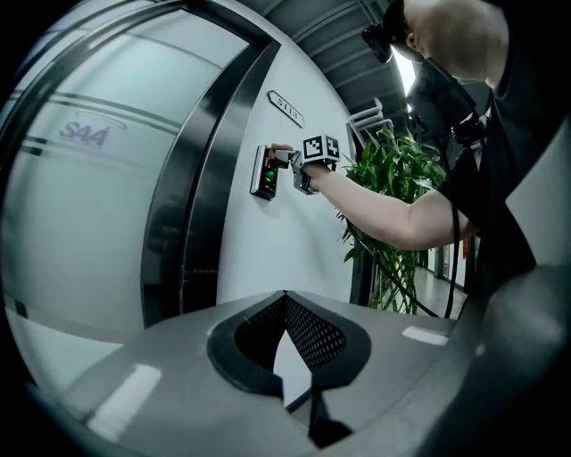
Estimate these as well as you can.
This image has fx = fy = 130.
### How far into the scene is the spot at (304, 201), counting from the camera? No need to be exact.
606 millimeters

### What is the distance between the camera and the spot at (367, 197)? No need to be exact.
277 millimeters

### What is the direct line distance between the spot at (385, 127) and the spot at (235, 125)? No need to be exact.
2388 millimeters

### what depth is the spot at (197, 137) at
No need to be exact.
307 millimeters

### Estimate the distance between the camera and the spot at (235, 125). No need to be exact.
340 millimeters

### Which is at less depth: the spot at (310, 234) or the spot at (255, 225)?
the spot at (255, 225)

